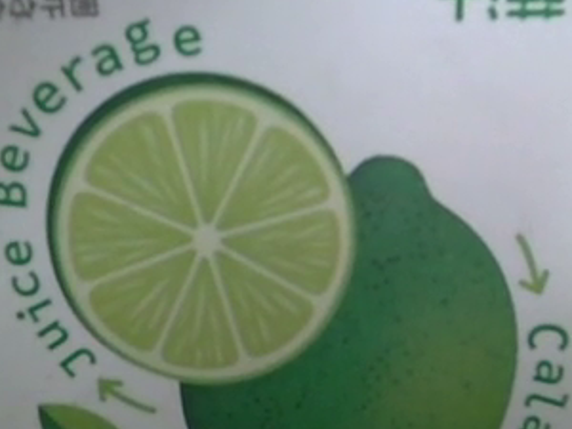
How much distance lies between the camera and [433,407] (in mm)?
58

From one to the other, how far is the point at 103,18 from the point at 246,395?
30 millimetres

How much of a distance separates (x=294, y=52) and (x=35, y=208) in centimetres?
2.2

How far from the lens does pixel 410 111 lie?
5.2cm

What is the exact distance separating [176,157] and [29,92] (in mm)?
11

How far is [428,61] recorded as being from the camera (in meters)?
0.05

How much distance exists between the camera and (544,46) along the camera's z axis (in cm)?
5.1

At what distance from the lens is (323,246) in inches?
2.15

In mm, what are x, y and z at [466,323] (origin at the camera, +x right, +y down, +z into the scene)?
(14, 8, 56)

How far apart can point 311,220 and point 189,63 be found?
0.01 m

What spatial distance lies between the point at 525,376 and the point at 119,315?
32mm

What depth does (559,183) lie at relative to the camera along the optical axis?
0.175 ft

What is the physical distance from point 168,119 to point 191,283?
1.2 cm

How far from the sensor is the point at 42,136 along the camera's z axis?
0.05 m

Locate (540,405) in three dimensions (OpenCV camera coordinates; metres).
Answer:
(0.020, 0.015, 0.058)

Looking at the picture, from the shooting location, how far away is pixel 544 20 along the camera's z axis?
1.97 inches

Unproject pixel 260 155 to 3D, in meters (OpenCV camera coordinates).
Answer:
(-0.002, -0.004, 0.053)

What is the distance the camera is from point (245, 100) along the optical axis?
2.04 inches
